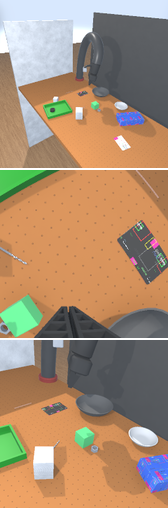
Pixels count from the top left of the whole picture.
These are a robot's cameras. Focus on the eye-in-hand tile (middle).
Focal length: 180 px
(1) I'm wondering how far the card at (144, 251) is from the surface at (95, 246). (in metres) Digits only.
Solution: 0.077
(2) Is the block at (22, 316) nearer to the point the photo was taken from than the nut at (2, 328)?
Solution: yep
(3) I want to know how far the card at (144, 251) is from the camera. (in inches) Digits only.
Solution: 10.3
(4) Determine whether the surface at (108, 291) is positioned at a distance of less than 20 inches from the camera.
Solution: yep
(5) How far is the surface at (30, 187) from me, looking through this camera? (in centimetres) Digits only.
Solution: 25.0
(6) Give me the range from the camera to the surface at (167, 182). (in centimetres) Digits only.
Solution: 26.7
